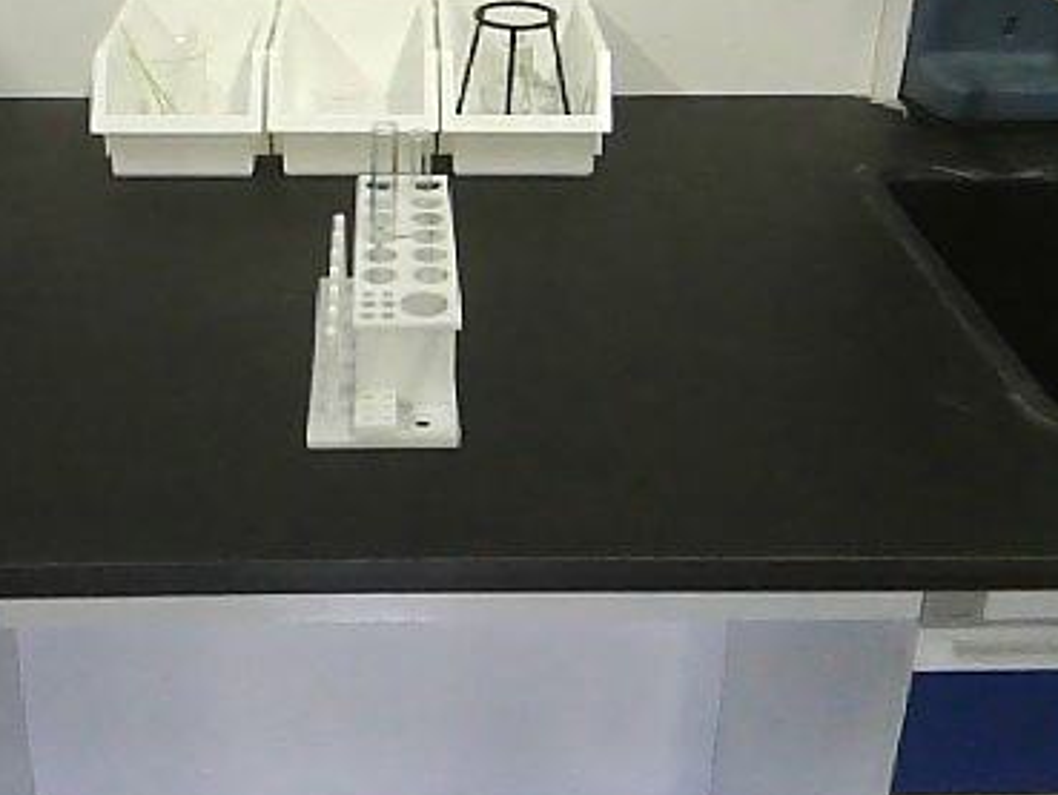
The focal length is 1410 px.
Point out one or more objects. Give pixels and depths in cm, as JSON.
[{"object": "clear glass beaker", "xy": [170, 35], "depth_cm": 145.1}]
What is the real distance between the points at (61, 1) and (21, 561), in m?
0.77
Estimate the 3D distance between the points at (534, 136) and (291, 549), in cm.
55.9
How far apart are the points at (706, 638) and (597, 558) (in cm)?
57.7
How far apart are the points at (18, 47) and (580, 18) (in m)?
0.58
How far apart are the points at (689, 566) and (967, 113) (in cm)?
76.4
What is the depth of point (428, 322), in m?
0.93
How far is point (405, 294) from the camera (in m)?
0.92
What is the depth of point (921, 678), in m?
0.91
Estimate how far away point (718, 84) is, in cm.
148.7
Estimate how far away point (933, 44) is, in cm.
144.7
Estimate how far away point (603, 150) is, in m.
1.30
